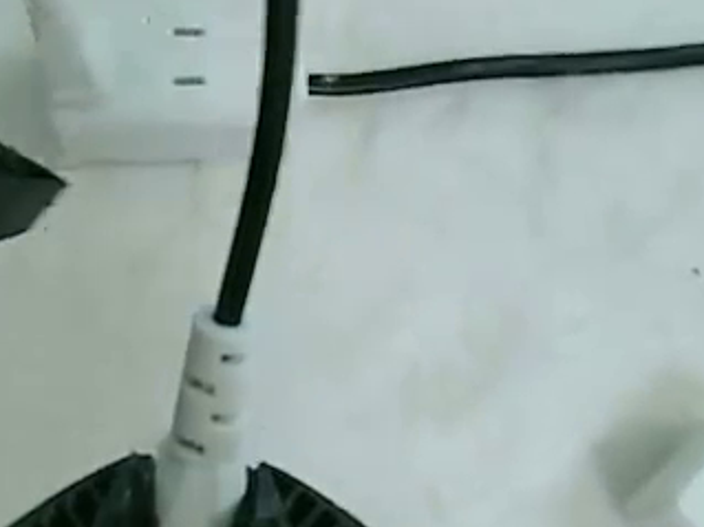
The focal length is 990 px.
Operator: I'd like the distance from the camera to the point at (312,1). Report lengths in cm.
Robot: 24.3 cm
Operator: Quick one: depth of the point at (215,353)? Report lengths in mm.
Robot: 121 mm
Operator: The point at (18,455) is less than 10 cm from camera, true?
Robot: no
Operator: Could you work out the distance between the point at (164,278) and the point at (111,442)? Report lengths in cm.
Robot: 3.8 cm
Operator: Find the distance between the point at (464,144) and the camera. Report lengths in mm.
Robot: 232 mm
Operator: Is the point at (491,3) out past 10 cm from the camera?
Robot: yes
